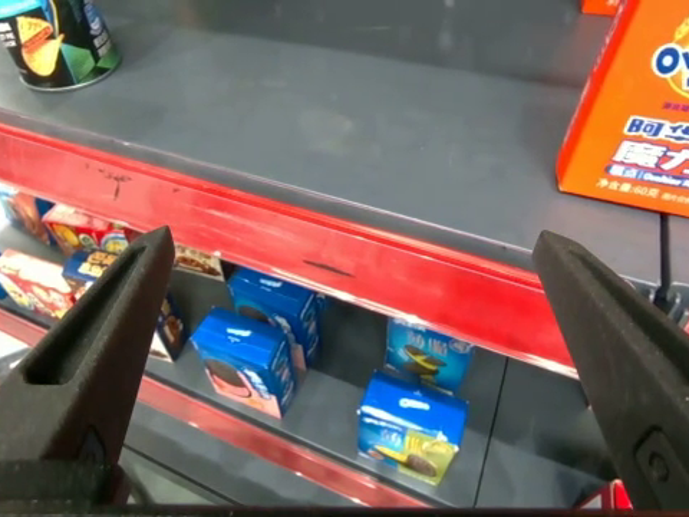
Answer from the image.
What distance is there between the surface at column 269, row 352 and the surface at column 284, row 237? Give it in millimetres. Answer in a sentence.
Answer:
A straight line from the surface at column 269, row 352 to the surface at column 284, row 237 would be 285 mm long.
Could you estimate how far the surface at column 623, row 252 is from the camera? Give it in millimetres. Answer in a sentence.
Answer:
The distance from the camera to the surface at column 623, row 252 is 205 mm.
Please compute the straight-line distance between the surface at column 481, row 226 and the surface at column 623, row 252. Give it in millimetres. Answer in a sentence.
Answer:
Between the surface at column 481, row 226 and the surface at column 623, row 252, the distance is 59 mm.
Determine whether the surface at column 290, row 384 is positioned farther from the camera than the surface at column 269, row 352. Yes or no?
Answer:
yes
Check whether the surface at column 544, row 121 lies at a greater depth than the surface at column 481, row 226. Yes or no?
Answer:
yes
